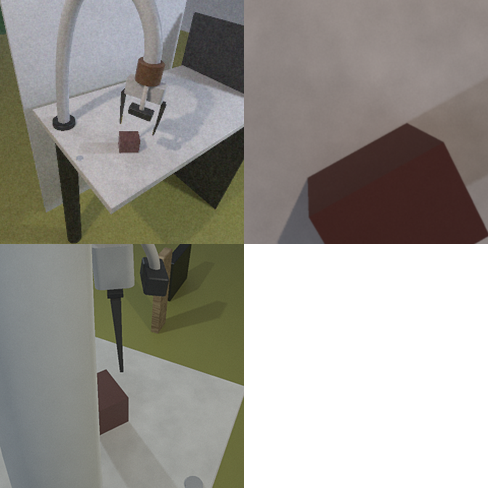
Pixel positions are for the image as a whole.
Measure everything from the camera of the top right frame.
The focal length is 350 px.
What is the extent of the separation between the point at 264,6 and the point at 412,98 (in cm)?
10.2

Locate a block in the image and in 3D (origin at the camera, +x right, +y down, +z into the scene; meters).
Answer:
(394, 200), at (0.013, 0.036, 0.160)

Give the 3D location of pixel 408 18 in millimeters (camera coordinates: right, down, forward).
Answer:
(25, -61, 207)

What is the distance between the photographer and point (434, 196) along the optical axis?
0.536 ft

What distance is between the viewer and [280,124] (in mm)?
203

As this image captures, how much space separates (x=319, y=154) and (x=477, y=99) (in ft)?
0.343

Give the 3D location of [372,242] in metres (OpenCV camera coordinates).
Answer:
(0.003, 0.055, 0.161)

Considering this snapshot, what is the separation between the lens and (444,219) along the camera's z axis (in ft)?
0.545

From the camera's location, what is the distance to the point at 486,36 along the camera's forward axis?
0.217 m

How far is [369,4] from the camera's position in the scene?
0.202 meters

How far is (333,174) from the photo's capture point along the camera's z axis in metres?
0.192

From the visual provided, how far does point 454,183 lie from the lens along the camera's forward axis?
164 mm

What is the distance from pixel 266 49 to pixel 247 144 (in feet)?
0.187

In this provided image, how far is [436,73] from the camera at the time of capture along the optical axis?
215mm

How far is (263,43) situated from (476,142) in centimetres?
14.4
